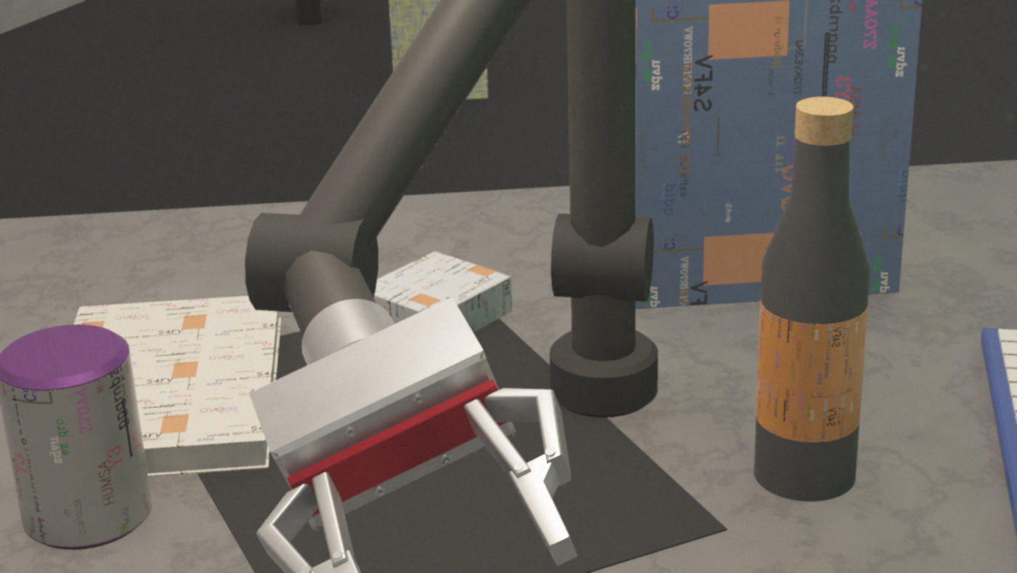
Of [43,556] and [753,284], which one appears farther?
[753,284]

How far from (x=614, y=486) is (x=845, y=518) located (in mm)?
135

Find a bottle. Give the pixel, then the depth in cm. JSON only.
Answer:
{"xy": [813, 320], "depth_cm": 90.3}

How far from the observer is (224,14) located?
431.9cm

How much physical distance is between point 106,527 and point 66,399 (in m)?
0.086

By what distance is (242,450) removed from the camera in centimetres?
99.7

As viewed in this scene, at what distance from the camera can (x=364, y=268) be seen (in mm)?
873

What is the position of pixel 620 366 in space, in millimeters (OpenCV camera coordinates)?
(70, 51, 1032)

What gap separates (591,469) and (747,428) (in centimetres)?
11.0

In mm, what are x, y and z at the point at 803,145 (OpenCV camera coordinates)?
(159, -76, 881)

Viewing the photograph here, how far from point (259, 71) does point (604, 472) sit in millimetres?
3009

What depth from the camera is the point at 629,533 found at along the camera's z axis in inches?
36.46

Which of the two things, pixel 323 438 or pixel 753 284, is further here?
pixel 753 284

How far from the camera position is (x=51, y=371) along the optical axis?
2.922 feet

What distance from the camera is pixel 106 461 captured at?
91.1 cm

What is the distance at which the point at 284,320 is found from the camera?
1.189 metres

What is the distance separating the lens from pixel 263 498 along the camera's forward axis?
3.185 ft

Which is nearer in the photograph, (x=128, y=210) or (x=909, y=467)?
(x=909, y=467)
